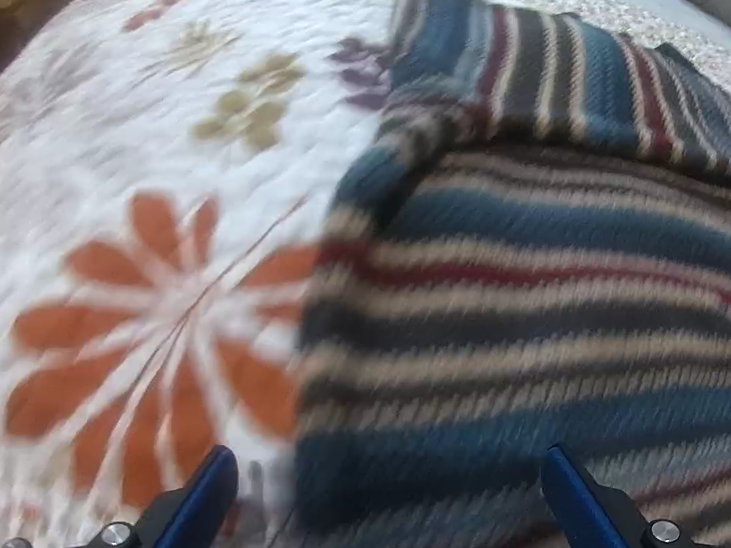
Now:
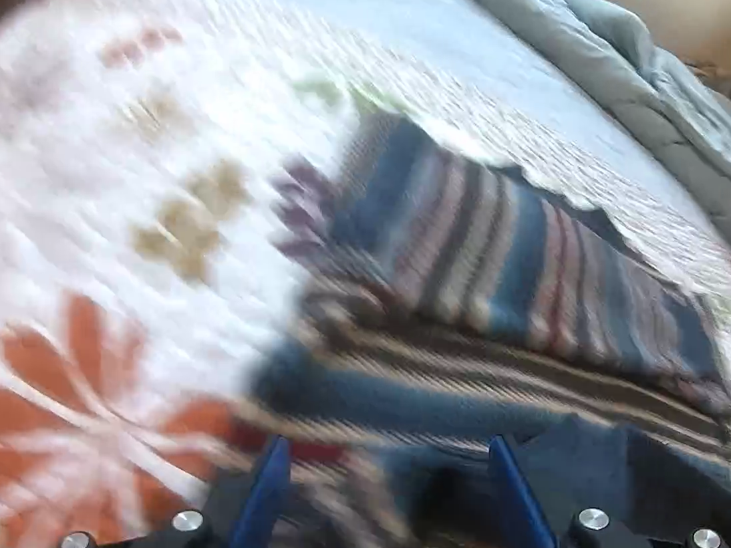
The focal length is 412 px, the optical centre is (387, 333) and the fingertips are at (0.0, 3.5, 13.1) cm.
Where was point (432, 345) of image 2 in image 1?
[530, 160]
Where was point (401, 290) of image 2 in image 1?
[486, 107]
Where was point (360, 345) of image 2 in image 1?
[449, 164]
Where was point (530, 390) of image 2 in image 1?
[651, 200]
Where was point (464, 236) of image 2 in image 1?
[541, 60]
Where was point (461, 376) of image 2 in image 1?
[569, 186]
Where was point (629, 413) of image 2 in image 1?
out of view
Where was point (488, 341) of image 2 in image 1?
[590, 153]
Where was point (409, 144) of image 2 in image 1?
out of view
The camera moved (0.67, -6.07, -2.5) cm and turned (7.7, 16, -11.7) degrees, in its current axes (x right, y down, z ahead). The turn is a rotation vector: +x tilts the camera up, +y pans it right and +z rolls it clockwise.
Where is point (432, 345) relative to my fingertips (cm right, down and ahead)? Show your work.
Same point in image 1: (530, 160)
Lens distortion: too large to triangulate
Estimated depth ≈ 24.4 cm
Right of the camera = (x - centre x) · depth / focal length = (432 - 387) · 24.4 / 412 = 2.7 cm
Down from the camera = (y - centre y) · depth / focal length = (345 - 333) · 24.4 / 412 = 0.7 cm
Offset = (right, down, depth) - fingertips = (2.7, 0.7, 24.4) - (0.0, 3.5, 13.1) = (2.7, -2.8, 11.3) cm
Between the fingers? no
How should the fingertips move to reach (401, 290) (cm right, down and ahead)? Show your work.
Same point in image 1: (486, 107)
Lens distortion: too large to triangulate
Estimated depth ≈ 24.3 cm
Right of the camera = (x - centre x) · depth / focal length = (401 - 387) · 24.3 / 412 = 0.8 cm
Down from the camera = (y - centre y) · depth / focal length = (290 - 333) · 24.3 / 412 = -2.5 cm
Offset = (right, down, depth) - fingertips = (0.8, -2.5, 24.3) - (0.0, 3.5, 13.1) = (0.8, -6.0, 11.2) cm
Between the fingers? no
